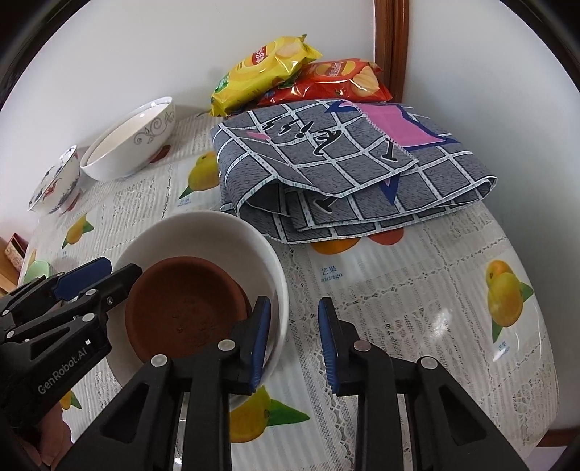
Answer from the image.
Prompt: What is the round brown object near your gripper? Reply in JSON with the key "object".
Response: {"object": "bowl"}

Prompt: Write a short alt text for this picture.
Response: A black gripper at a table with bowls, a folded checked cloth and two shiny snack packets.

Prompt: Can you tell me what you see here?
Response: I see my black gripper at a white bowl with a brown bowl inside it, on a fruit-print tablecloth with a folded grey checked cloth, shiny yellow and red packets and more white bowls behind.

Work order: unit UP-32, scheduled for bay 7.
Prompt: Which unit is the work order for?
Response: Unit UP-32

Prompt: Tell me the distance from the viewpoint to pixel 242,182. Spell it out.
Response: five inches

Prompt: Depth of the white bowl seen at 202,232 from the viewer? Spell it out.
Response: five inches

